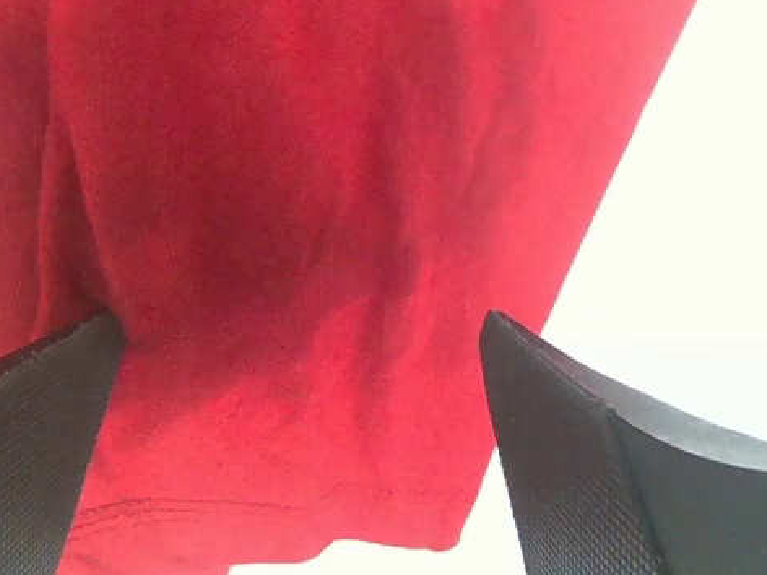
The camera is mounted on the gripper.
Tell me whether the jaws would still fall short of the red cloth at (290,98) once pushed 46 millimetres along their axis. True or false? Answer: false
